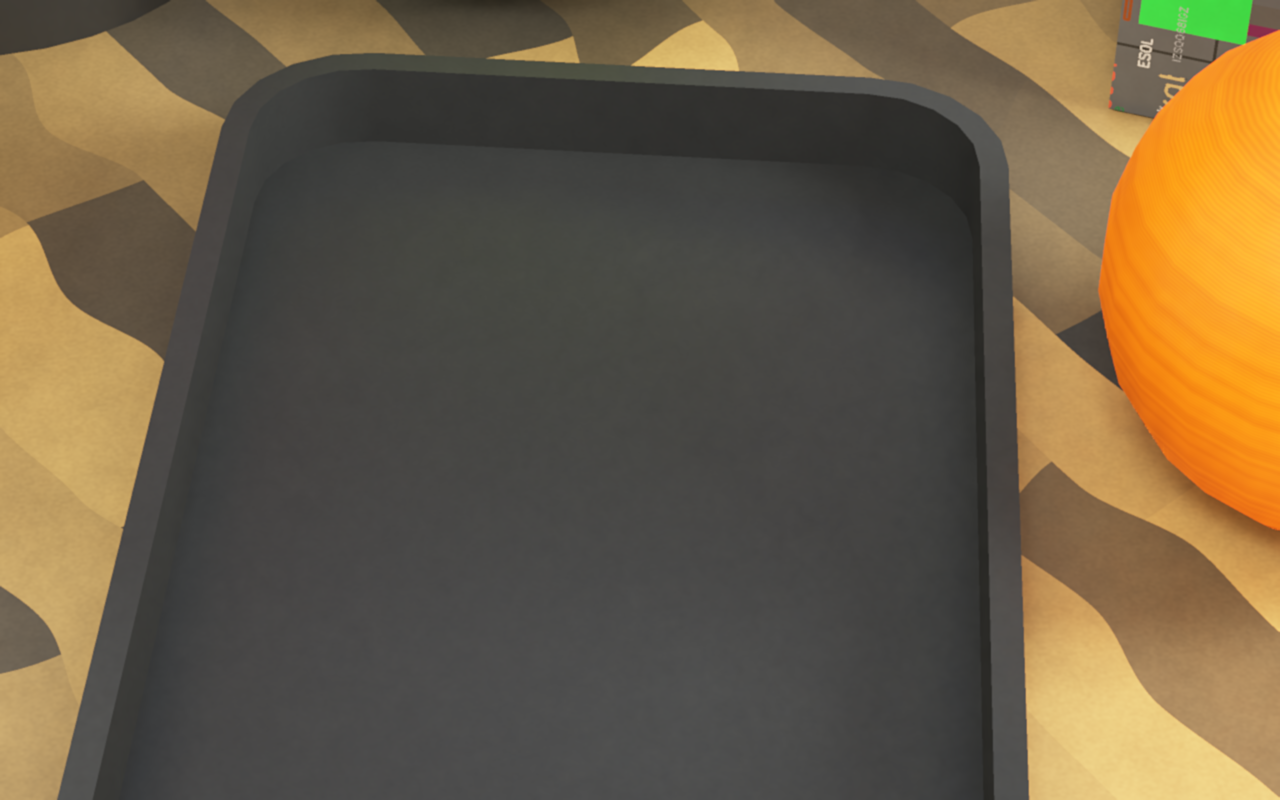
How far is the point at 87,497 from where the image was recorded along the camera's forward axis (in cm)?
49.0

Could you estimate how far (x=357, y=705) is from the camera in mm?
457

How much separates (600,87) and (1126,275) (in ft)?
0.343

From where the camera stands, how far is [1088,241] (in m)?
0.537

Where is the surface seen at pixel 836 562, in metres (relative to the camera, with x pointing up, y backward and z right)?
(-0.022, -0.479, 0.026)

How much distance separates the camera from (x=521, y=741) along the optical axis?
0.453 m

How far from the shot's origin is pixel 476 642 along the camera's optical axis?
46.6cm

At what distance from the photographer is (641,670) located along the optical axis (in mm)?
463

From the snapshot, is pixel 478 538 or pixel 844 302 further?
pixel 844 302

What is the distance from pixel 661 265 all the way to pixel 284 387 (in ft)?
0.199

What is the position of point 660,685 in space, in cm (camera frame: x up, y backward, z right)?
(-3.7, -46.1, 0.3)

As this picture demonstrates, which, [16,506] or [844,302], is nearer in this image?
[16,506]

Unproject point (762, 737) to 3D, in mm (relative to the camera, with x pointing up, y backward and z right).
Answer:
(-43, -454, 16)

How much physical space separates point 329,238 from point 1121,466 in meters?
0.122

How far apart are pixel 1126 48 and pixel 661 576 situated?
0.131m

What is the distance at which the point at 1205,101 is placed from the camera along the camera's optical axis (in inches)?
18.32

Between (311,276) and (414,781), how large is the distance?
0.102 metres

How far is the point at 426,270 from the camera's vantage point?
0.524 metres

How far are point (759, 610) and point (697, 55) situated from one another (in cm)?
13.0

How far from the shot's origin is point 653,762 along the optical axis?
45.1 centimetres
